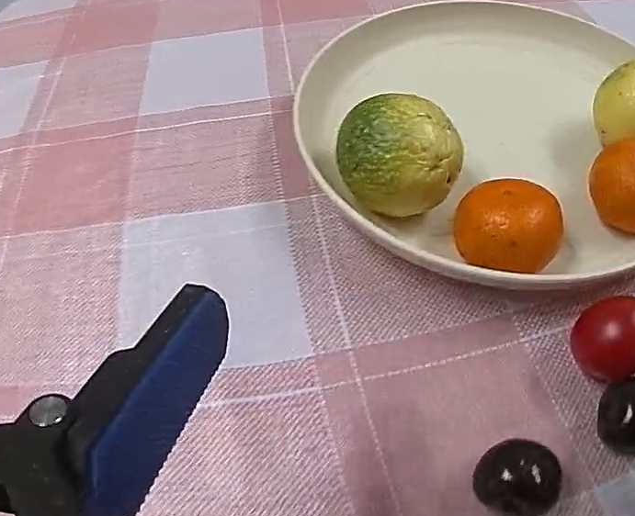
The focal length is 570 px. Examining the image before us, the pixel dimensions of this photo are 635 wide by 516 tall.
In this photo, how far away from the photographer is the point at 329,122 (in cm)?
25.1

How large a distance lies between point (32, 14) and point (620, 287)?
42.1 centimetres

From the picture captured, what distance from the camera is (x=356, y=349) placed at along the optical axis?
0.195 meters

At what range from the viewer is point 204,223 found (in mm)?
234

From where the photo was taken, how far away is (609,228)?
0.210 metres

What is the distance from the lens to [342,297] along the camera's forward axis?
20.8 centimetres

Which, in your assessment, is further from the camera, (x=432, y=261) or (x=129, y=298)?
(x=129, y=298)

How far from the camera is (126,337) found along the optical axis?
204mm

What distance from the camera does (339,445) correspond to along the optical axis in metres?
0.175

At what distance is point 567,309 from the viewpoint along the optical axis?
19.5 centimetres

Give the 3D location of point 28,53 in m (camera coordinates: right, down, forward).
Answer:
(-0.203, -0.120, 0.329)

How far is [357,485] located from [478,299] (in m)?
0.082

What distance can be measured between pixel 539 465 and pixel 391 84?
7.78 inches

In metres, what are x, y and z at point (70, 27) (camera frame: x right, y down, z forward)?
(-0.180, -0.145, 0.345)

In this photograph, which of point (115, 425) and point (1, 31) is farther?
point (1, 31)

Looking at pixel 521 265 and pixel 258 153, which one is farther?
pixel 258 153

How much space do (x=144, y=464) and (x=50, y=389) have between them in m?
0.127

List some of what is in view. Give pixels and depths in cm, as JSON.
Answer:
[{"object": "green-yellow fruit", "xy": [399, 154], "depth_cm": 19.2}, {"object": "cream plate", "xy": [477, 67], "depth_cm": 27.9}]
